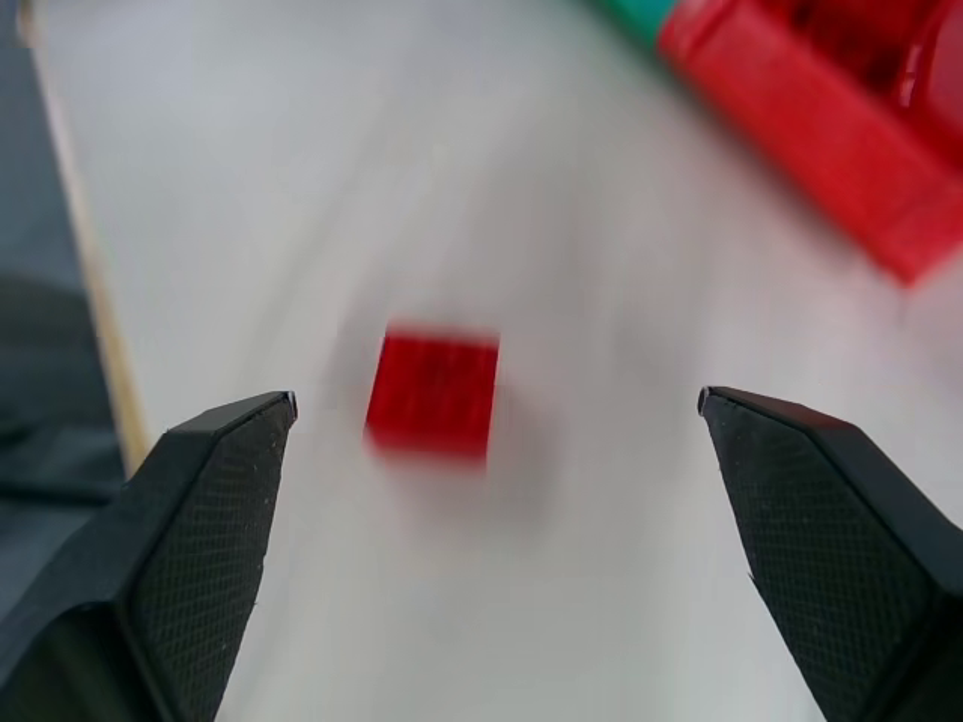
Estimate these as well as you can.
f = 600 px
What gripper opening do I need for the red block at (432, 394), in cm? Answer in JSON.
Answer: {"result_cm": 3.1}
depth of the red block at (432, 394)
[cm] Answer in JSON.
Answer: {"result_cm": 15.3}
